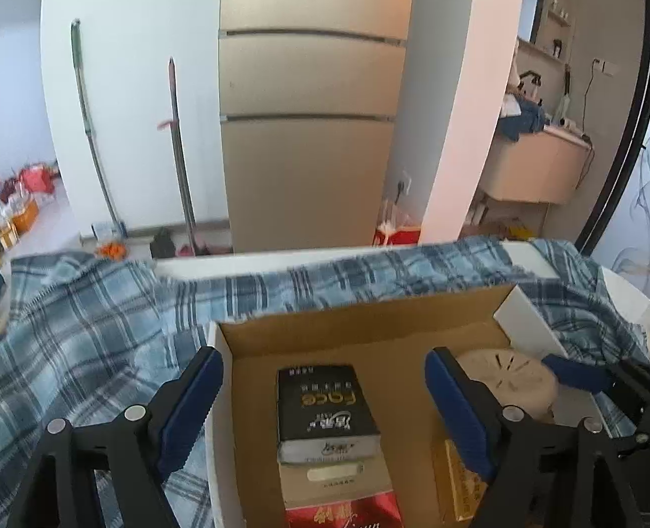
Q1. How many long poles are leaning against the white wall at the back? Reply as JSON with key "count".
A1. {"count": 2}

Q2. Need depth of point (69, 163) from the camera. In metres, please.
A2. 1.07 meters.

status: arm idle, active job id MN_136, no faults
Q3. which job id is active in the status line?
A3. The active job id is MN_136.

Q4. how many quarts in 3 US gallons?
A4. There are 12 quarts in 3 US gallons.

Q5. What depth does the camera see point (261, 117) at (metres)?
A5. 0.77 meters.

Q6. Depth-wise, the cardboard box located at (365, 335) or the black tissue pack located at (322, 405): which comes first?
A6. The black tissue pack.

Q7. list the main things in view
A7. Gripper arms, open box, small packs, round beige object, plaid cloth, fridge, poles, sink

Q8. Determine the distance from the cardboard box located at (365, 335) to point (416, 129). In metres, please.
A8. 1.21 meters.

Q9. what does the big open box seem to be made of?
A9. Cardboard

